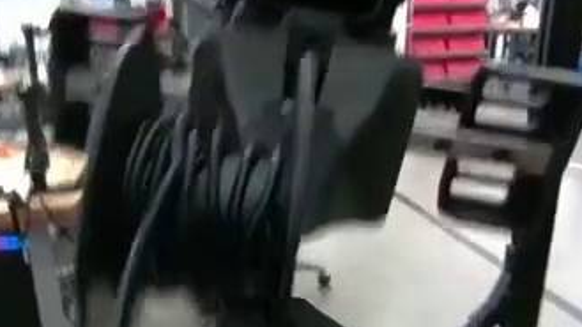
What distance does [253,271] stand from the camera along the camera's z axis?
112 millimetres

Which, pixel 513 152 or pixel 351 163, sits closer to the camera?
pixel 351 163

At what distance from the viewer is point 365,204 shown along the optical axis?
0.587 ft

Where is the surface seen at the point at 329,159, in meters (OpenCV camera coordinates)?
(0.010, -0.001, 0.150)

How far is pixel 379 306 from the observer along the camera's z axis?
2.878m

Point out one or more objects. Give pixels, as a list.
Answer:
- black spool (216, 168)
- thin strand (301, 133)

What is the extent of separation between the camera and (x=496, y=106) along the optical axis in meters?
0.211

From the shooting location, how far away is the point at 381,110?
0.175 m

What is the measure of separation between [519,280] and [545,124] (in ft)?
1.856

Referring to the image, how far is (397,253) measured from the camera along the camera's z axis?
138.03 inches

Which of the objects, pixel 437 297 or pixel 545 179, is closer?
pixel 545 179

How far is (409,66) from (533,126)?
0.180 feet

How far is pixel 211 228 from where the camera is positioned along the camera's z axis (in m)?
0.113

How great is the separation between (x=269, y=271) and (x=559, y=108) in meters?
0.143

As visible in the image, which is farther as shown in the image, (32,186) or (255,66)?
(32,186)

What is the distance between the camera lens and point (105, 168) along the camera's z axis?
117mm

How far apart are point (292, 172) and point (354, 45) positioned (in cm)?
8.4

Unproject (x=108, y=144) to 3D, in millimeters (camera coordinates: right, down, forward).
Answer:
(-39, -4, 119)
